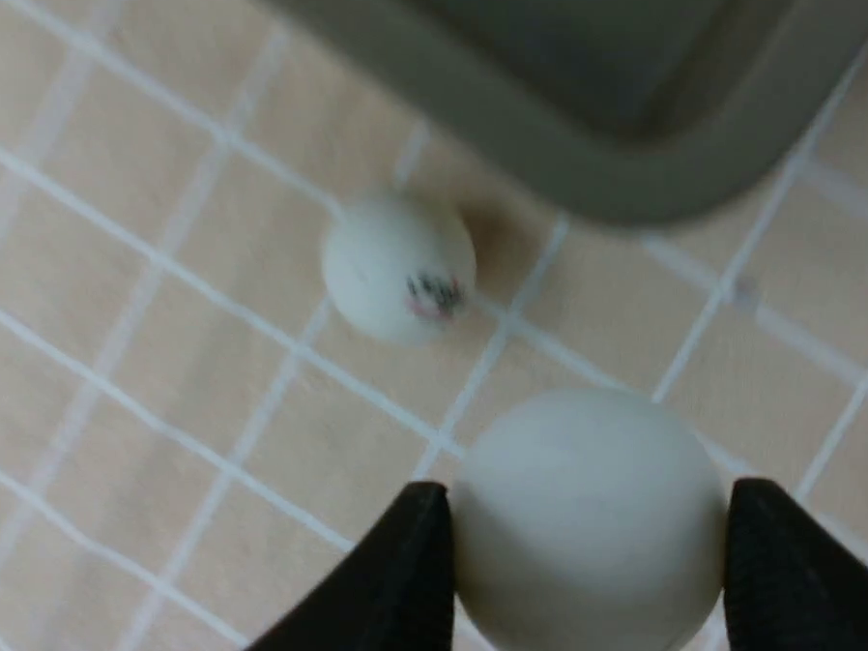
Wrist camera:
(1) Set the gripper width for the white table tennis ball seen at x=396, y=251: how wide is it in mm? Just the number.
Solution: 38
